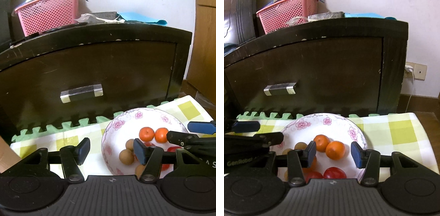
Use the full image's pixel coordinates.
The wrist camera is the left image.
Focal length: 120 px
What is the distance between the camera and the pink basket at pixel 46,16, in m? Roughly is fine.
0.31m

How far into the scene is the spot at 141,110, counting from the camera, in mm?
281mm

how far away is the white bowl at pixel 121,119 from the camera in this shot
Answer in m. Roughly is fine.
0.27m

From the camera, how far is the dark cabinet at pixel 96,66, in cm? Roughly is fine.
24cm

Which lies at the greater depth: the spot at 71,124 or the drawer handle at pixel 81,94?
The spot at 71,124

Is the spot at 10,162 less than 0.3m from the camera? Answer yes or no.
Yes

